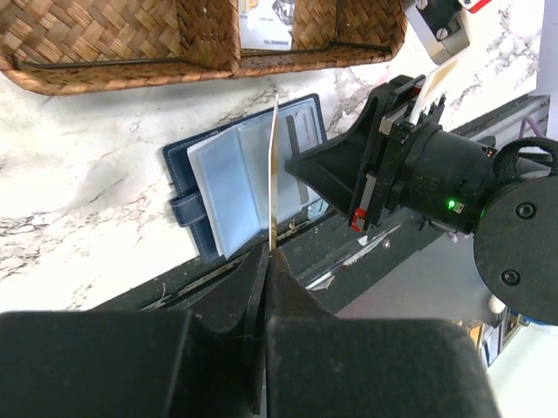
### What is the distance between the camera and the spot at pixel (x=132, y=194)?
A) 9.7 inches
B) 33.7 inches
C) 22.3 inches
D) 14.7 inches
A)

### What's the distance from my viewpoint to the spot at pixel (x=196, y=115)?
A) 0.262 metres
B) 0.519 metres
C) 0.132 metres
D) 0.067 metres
A)

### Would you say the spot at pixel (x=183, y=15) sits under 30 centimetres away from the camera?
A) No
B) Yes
B)

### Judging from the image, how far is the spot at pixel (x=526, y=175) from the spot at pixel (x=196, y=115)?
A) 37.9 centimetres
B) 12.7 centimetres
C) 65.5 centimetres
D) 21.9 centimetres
D)

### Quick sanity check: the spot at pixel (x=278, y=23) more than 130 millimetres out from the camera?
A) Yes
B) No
A)

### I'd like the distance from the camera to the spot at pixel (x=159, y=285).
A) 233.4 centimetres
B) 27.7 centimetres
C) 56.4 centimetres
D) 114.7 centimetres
B)

